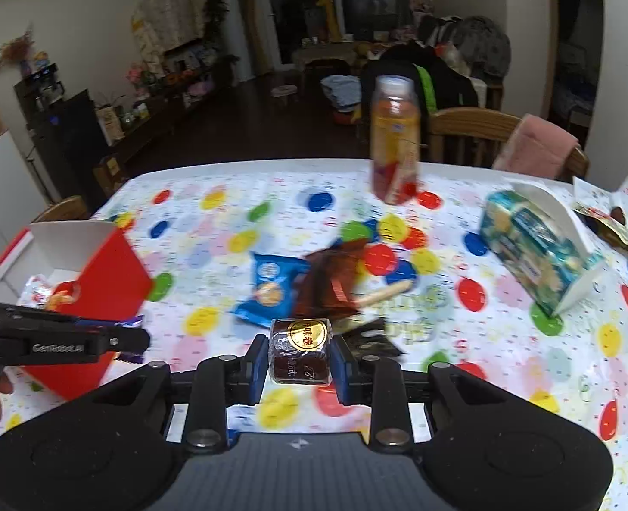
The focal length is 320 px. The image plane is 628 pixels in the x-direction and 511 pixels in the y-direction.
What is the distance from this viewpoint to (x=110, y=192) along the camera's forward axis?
2041mm

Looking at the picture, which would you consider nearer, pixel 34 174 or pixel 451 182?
pixel 451 182

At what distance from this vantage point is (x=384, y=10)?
136.00 inches

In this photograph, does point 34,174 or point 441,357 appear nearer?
point 441,357

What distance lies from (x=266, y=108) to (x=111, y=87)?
62.03 inches

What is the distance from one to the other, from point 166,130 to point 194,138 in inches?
14.03

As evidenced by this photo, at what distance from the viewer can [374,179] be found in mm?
468

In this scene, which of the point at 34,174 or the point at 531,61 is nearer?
the point at 531,61

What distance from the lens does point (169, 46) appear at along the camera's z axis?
2785mm

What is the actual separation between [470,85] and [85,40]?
9.827ft

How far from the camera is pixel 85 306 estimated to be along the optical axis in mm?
284

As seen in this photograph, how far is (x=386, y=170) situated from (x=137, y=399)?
0.428 metres

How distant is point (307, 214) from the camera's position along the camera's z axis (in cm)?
47.3

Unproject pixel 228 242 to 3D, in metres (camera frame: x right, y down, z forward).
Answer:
(-0.121, -0.019, 0.449)

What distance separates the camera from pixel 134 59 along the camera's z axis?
246.1 centimetres

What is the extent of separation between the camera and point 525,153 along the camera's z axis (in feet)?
2.156

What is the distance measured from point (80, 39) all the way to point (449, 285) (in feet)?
10.360

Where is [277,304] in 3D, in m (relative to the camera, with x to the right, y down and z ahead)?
(-0.038, 0.051, 0.330)

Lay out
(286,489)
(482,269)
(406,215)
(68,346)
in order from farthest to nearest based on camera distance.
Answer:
(406,215) → (482,269) → (68,346) → (286,489)

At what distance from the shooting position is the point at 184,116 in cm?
302.0

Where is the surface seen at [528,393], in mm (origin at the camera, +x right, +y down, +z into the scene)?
(211, 130, 241)

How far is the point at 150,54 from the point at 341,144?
2.305 metres

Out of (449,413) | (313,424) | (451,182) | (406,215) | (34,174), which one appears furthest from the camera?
(34,174)
